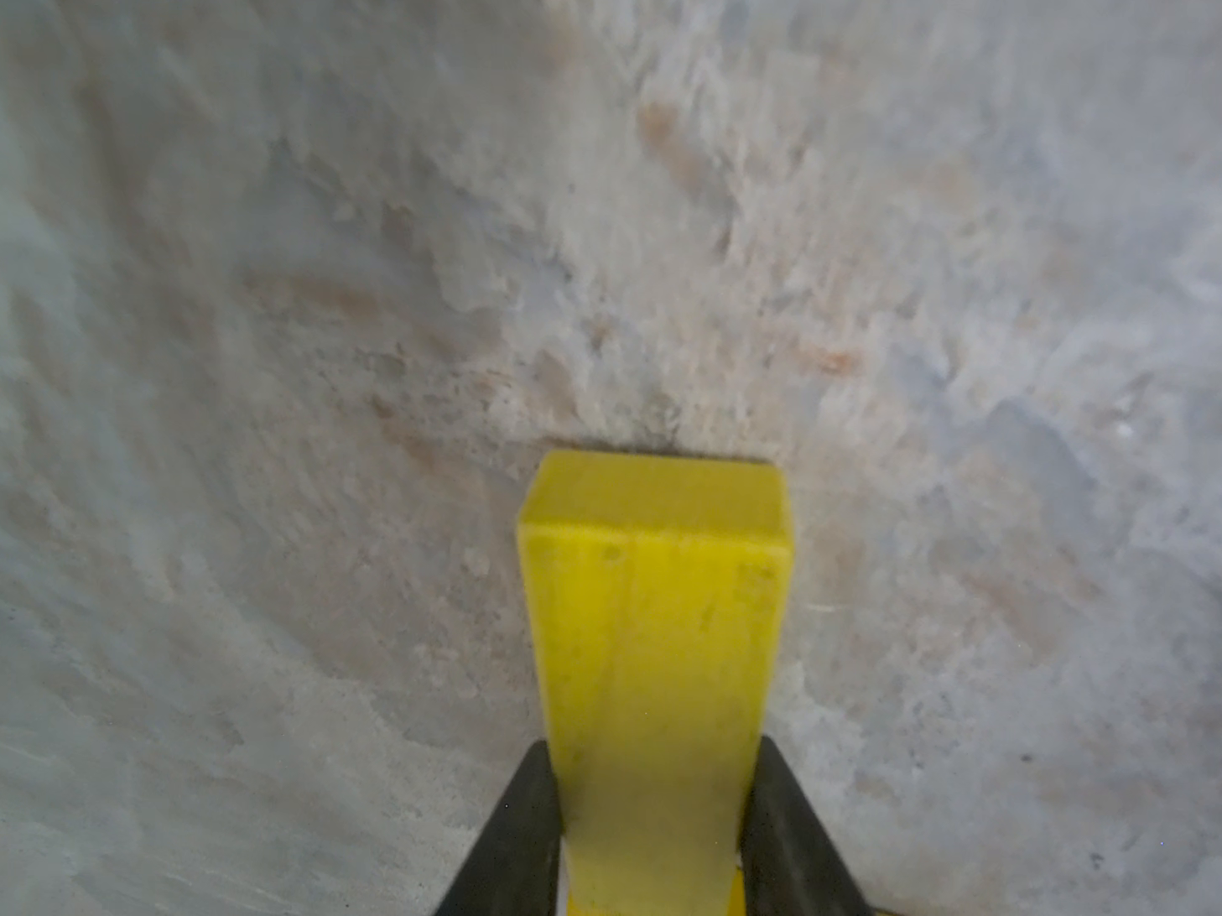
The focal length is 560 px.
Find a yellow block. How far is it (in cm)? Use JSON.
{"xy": [653, 543], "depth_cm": 5.9}
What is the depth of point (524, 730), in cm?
10.6
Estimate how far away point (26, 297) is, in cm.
7.6
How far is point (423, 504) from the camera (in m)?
0.080
